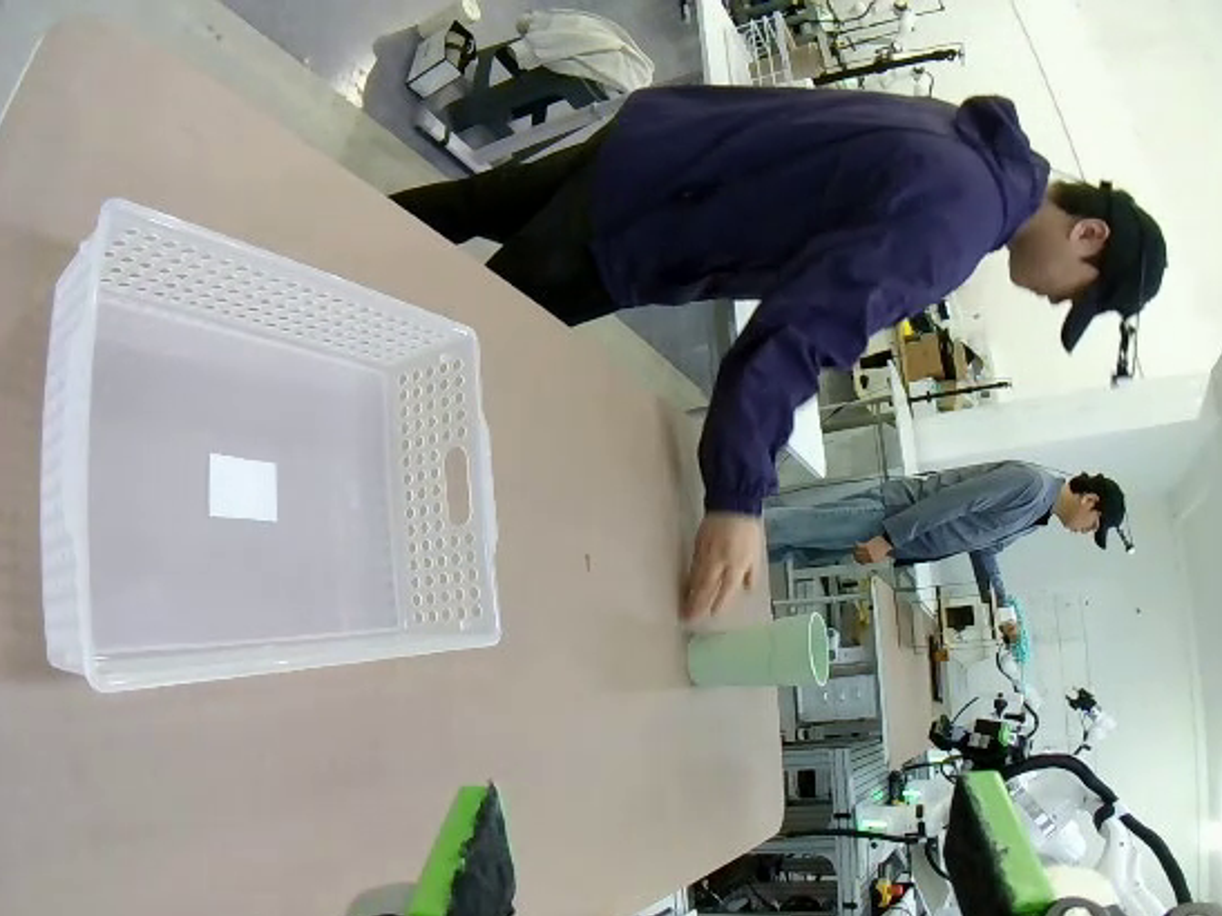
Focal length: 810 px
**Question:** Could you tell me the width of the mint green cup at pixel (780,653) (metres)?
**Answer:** 0.068 metres.

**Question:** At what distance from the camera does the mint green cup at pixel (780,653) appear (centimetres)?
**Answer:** 91.7 centimetres.

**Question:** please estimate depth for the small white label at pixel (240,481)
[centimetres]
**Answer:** 40.4 centimetres.

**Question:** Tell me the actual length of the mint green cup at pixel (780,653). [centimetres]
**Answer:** 16.1 centimetres.

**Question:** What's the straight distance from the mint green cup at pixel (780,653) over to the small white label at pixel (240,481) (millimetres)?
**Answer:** 640 millimetres.

